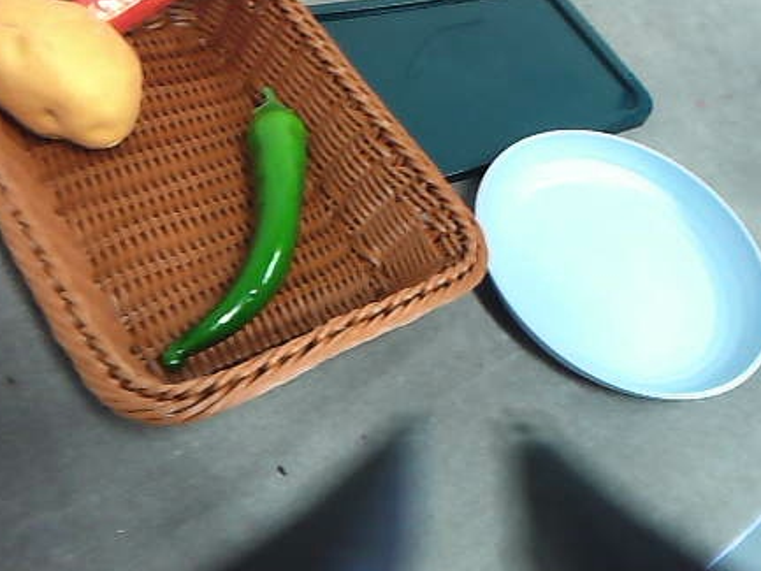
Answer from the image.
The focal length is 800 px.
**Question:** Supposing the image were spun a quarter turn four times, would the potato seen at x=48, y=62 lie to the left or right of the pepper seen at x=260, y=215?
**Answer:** Left.

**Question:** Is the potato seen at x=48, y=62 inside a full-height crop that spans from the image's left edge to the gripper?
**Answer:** Yes.

